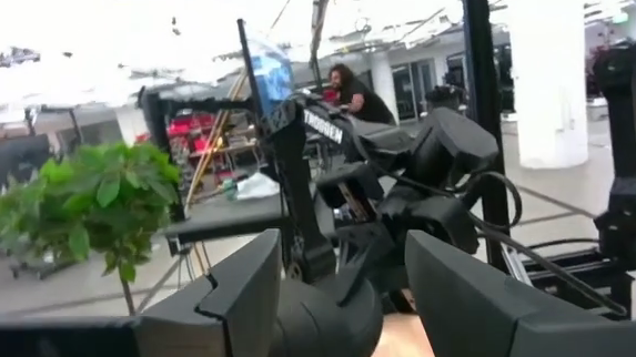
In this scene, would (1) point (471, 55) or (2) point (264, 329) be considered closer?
(2) point (264, 329)

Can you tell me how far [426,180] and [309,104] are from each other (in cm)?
25.2

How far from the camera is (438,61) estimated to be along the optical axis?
4.595m

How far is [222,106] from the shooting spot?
126.1cm

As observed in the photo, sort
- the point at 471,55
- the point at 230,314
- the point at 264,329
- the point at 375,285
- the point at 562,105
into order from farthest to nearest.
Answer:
1. the point at 562,105
2. the point at 471,55
3. the point at 375,285
4. the point at 264,329
5. the point at 230,314

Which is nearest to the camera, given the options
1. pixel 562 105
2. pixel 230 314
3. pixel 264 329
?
pixel 230 314

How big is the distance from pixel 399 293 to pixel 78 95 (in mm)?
4696

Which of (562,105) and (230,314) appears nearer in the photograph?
(230,314)

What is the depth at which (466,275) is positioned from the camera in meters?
0.075

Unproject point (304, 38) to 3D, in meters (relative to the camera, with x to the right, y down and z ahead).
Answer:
(-0.160, -1.670, 4.290)

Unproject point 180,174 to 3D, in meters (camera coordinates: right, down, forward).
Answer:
(-0.218, -0.006, 0.566)

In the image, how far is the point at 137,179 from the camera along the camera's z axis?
1.523 ft

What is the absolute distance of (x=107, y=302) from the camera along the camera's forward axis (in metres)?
2.906

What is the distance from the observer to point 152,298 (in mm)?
2938

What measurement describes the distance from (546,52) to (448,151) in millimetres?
4209

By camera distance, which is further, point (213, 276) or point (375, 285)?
point (375, 285)

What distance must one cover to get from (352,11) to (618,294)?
14.566 feet

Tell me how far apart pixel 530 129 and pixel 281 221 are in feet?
12.560

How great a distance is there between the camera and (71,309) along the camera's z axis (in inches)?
113.50

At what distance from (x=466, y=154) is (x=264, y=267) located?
31.2 centimetres

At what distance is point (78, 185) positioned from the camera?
16.85 inches

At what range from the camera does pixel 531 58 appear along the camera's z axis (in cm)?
375.6

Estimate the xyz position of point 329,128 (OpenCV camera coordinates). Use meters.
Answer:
(0.016, -0.072, 0.515)
